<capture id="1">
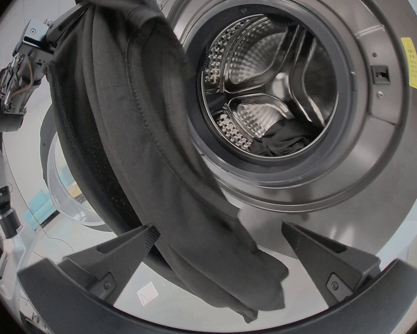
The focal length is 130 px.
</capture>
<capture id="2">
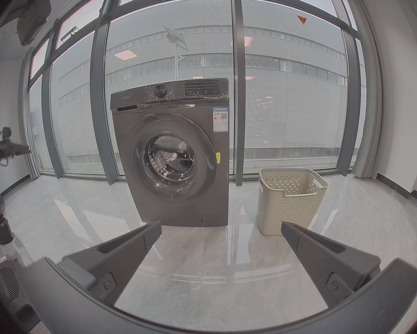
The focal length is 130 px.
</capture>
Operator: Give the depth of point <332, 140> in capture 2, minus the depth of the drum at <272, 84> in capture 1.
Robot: 76.4 centimetres
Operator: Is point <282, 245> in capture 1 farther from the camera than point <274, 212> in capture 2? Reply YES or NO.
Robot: NO
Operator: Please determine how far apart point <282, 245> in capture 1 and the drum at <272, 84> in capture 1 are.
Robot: 49.6 centimetres
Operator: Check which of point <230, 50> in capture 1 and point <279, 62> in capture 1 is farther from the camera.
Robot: Point <230, 50> in capture 1
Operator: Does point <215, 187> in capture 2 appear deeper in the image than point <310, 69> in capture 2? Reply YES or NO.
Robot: NO
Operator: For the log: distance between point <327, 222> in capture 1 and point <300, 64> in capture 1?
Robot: 40.8 centimetres
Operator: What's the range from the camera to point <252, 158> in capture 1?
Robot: 29.5 centimetres
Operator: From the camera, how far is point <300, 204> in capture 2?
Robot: 54.7 centimetres
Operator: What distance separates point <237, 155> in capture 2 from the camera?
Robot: 111.0 centimetres
